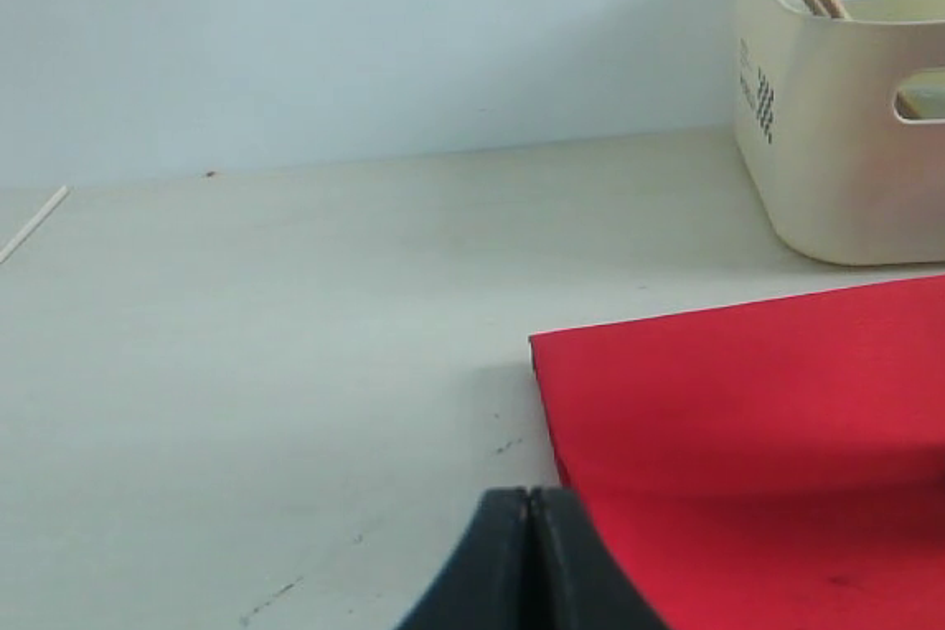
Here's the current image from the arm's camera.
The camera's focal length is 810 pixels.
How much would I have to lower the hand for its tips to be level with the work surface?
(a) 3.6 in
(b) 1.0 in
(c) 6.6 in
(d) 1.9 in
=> c
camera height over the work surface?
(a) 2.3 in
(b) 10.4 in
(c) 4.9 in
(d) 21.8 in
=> b
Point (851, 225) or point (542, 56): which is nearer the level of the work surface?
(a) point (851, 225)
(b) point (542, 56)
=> a
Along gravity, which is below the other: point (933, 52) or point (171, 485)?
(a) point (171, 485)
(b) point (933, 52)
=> a
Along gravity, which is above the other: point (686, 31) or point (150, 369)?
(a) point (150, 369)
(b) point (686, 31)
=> b
